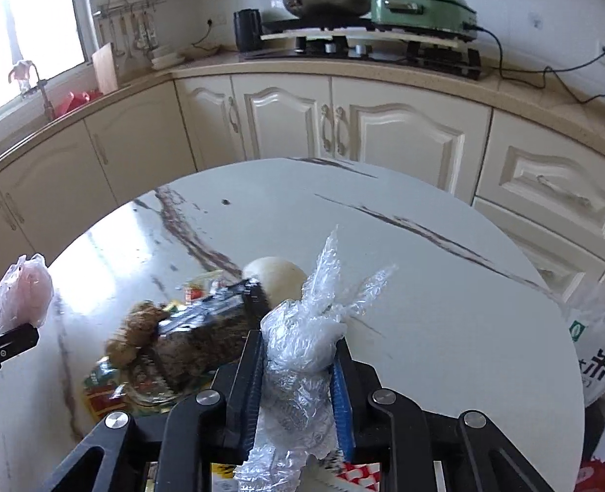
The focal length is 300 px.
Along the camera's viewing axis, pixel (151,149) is 116 centimetres out.
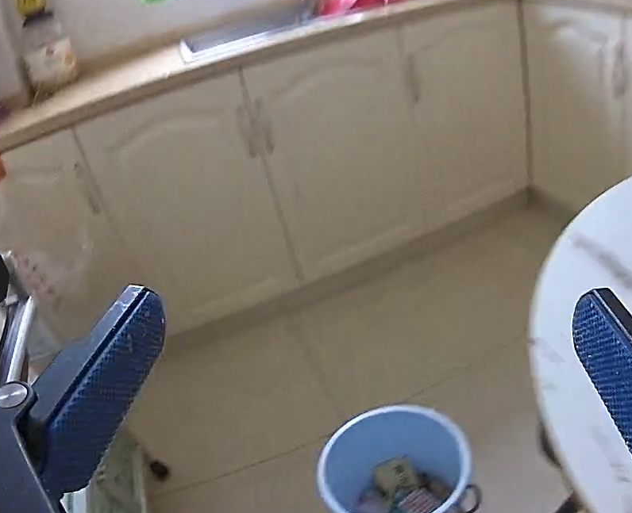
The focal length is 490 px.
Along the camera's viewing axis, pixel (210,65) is 105 centimetres out.
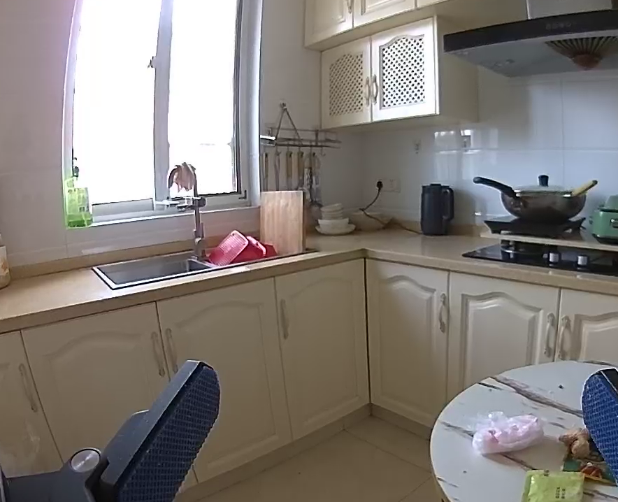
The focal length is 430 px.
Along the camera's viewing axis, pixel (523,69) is 154 centimetres out.
